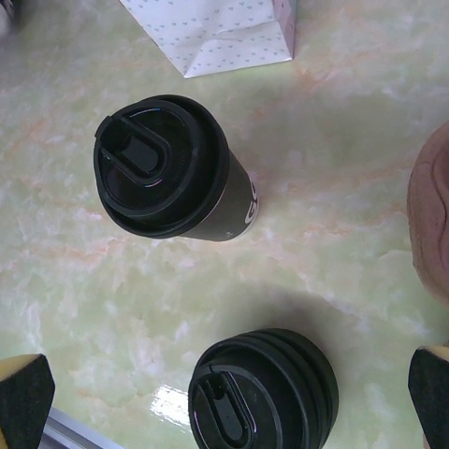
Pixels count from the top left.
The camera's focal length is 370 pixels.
If the black lid @ 259,395 slides left in the image, does the sideways gap between it and the top lid @ 155,161 get smaller?
yes

Turn this picture through a full turn: is the top lid @ 155,161 then on the right or left of it?
left

Scanning the picture left to right like English text, which would you reach first, the black lid @ 259,395 or the cup?
the cup

A caption banner slides in from one edge of the photo. From which edge, bottom or top, must it come to cover the cup before the black lid @ 259,395?
top

